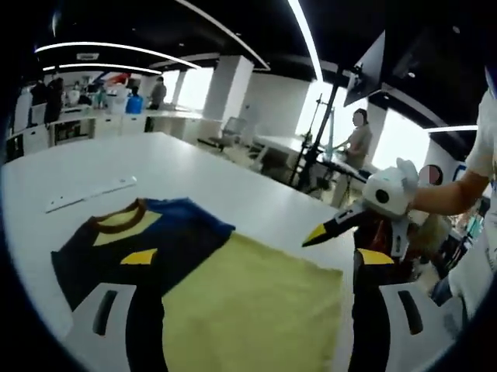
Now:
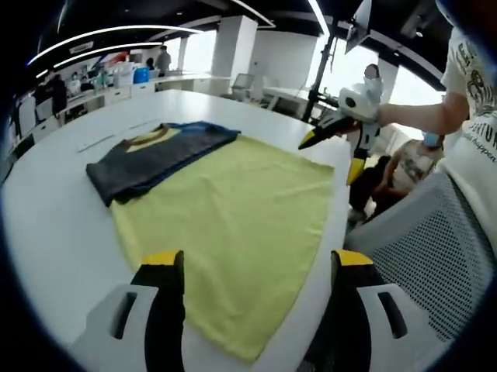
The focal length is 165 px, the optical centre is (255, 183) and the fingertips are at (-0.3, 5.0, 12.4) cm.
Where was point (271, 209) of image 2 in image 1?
[276, 354]
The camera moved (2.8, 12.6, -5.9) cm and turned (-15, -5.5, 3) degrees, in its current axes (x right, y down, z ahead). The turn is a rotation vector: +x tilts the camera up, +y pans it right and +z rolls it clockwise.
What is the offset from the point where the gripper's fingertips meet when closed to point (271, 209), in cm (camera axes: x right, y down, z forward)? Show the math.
In image 1: (276, 354)
Lens distortion: too large to triangulate
Depth ≈ 21.8 cm
Right of the camera = (x - centre x) × depth / focal length = (271 - 255) × 21.8 / 165 = 2.1 cm
Down from the camera = (y - centre y) × depth / focal length = (209 - 183) × 21.8 / 165 = 3.4 cm
From the fingertips = (right, down, depth) - fingertips = (2.1, 3.4, 21.8) - (-0.3, 5.0, 12.4) = (2.4, -1.6, 9.4) cm
If I closed now, would that point be between the fingertips? no
